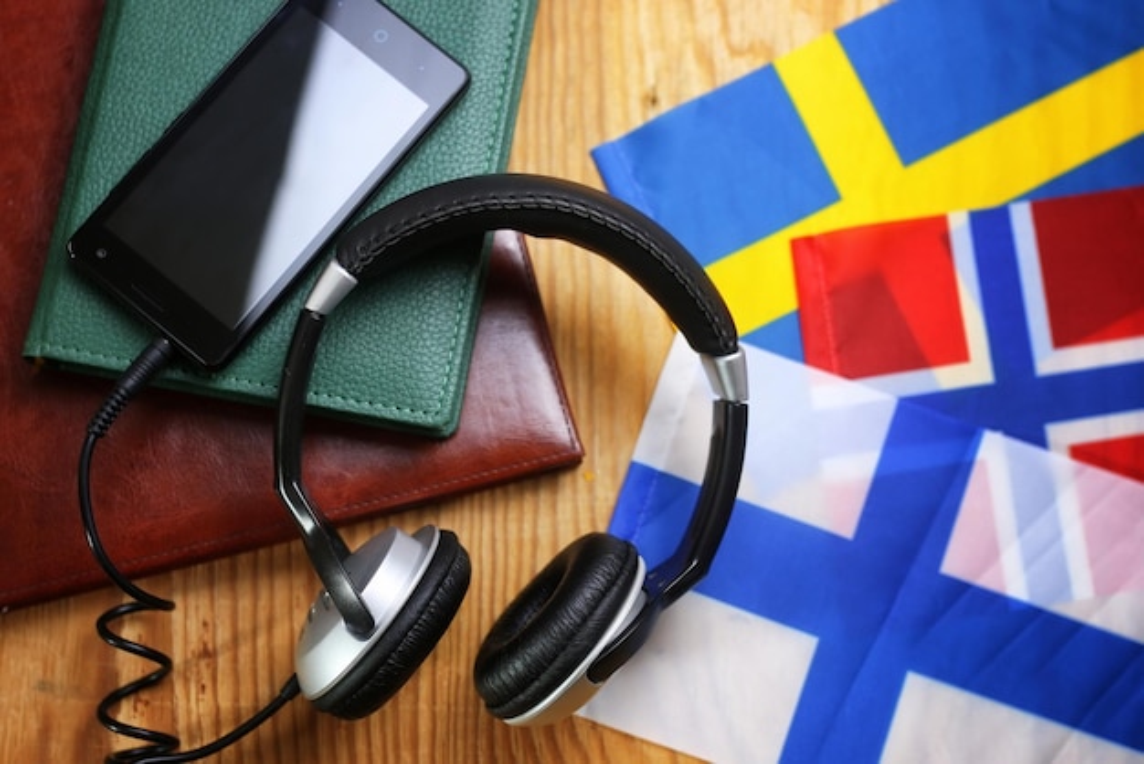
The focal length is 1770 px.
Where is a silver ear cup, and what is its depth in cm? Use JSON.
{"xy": [399, 616], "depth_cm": 57.5}
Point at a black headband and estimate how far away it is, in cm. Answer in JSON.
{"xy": [572, 227], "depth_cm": 59.4}
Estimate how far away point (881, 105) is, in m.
0.697
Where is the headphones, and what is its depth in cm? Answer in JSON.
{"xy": [428, 560], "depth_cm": 58.1}
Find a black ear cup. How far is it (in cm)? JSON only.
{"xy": [404, 636], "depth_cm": 57.6}
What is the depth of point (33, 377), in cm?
65.6
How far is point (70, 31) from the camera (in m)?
0.675
